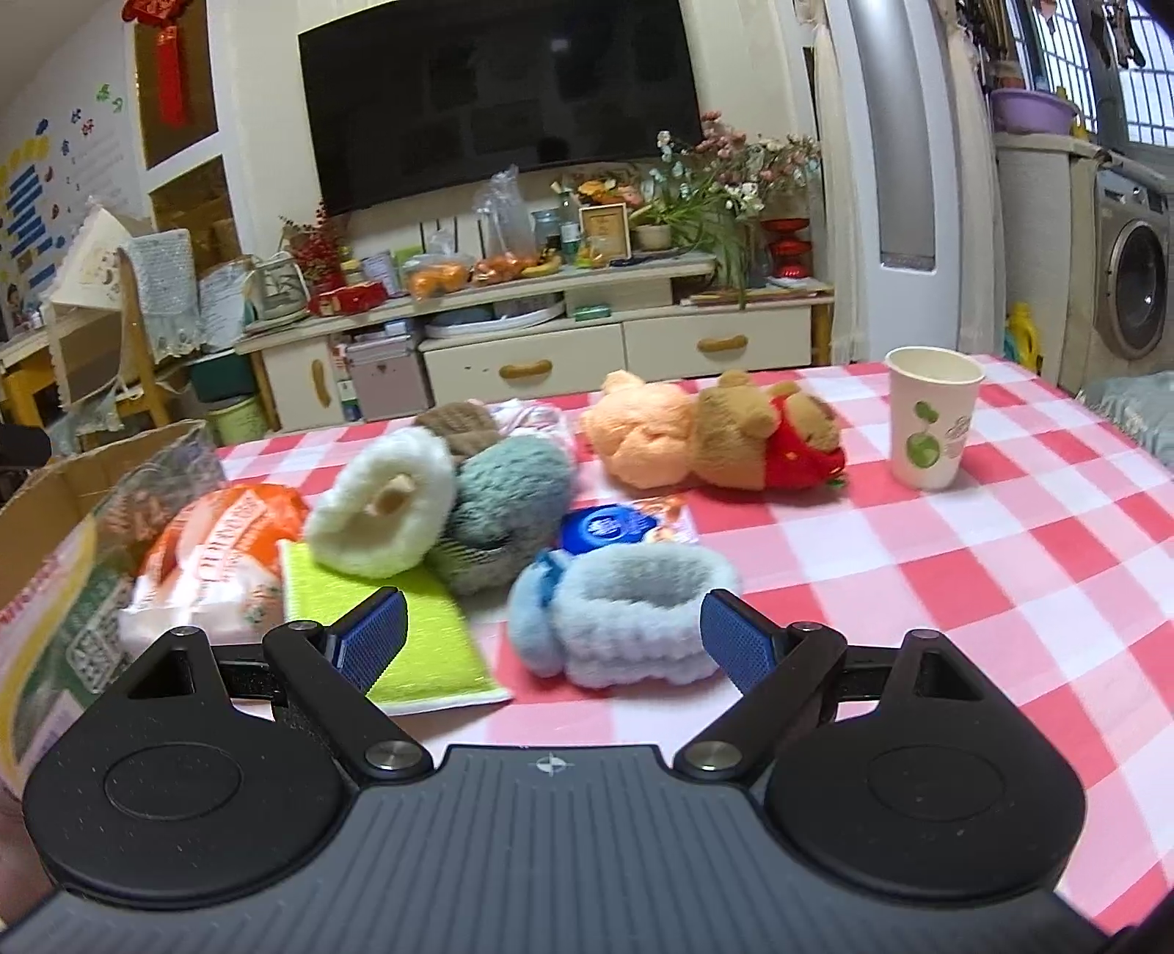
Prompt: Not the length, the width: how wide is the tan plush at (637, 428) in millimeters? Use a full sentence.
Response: The tan plush at (637, 428) measures 69 millimetres across.

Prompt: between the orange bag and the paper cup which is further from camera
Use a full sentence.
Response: Of the pair the orange bag and the paper cup, the one farther out is the paper cup.

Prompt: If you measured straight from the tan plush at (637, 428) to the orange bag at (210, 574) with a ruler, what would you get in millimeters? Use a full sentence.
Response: The segment joining the tan plush at (637, 428) and the orange bag at (210, 574) has a length of 250 millimetres.

